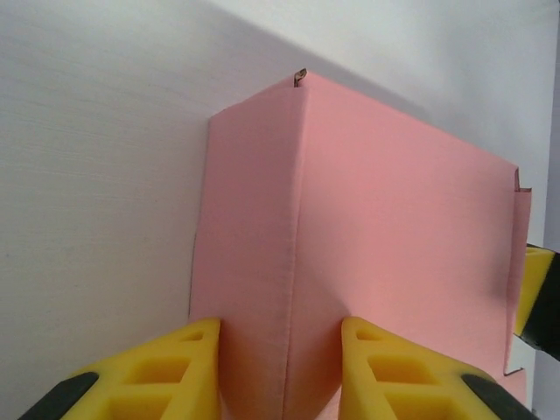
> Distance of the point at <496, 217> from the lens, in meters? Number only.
0.168
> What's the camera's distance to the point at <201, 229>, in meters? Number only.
0.109
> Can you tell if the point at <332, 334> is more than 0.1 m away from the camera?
No.
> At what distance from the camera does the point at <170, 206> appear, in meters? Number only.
0.106
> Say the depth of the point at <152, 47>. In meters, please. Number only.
0.100
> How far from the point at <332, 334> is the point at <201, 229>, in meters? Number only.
0.052
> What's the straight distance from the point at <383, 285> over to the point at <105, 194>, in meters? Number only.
0.088
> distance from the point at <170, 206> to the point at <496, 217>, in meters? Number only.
0.155
